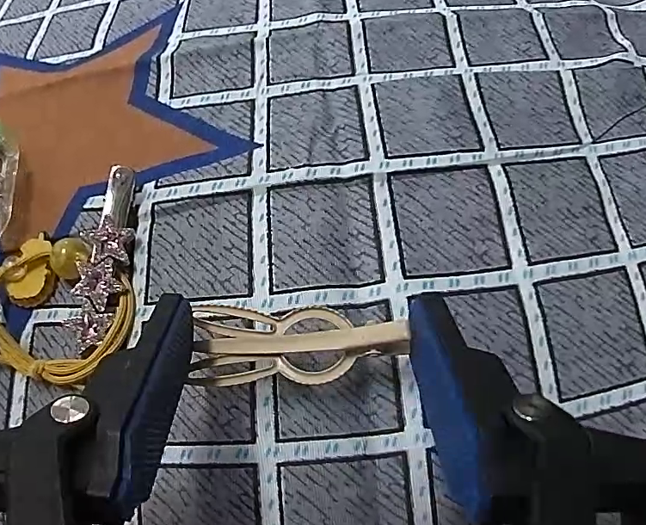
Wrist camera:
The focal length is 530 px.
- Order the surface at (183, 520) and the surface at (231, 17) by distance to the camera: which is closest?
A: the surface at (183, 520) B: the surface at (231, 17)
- A
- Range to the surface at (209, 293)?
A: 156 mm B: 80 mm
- A
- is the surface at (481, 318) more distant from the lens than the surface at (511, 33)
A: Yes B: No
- B
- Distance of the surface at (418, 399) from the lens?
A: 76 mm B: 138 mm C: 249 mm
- B
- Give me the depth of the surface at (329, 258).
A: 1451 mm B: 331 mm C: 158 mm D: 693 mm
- C
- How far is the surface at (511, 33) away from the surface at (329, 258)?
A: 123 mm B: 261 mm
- A
